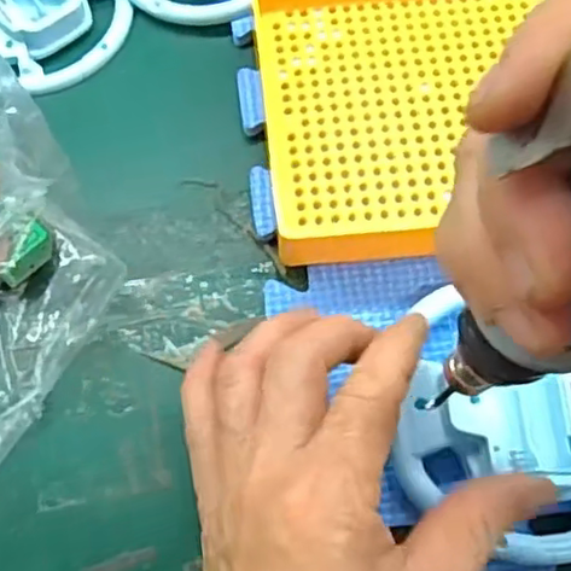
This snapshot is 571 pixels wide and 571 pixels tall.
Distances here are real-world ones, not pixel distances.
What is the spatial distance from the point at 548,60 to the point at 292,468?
14.7cm

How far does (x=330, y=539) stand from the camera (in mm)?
223

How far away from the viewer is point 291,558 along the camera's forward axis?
22.4cm

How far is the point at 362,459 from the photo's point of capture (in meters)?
0.23

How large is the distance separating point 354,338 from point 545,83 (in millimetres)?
156

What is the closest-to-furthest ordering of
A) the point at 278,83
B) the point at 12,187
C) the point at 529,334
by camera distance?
the point at 529,334
the point at 12,187
the point at 278,83

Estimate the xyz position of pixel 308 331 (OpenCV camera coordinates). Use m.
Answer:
(0.007, 0.015, 0.265)

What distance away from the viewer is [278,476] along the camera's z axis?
237 millimetres

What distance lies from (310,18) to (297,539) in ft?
0.82

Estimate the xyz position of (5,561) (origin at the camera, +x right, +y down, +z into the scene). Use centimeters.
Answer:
(-10.8, 10.6, 29.4)

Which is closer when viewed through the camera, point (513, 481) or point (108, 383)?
point (513, 481)

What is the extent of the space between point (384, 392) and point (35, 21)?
0.841 ft

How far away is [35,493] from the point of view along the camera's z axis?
0.30 m

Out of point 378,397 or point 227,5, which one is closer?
point 378,397

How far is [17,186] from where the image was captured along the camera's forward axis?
290 mm

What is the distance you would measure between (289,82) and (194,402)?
158mm

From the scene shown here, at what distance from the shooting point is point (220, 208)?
13.78 inches

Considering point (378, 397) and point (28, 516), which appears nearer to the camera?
point (378, 397)

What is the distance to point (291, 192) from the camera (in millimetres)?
334

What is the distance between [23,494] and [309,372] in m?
0.13

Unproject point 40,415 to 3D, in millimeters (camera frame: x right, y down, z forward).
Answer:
(-100, 53, 309)

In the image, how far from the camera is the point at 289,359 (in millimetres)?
256

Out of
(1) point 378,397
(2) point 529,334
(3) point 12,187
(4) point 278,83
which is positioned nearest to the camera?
(2) point 529,334
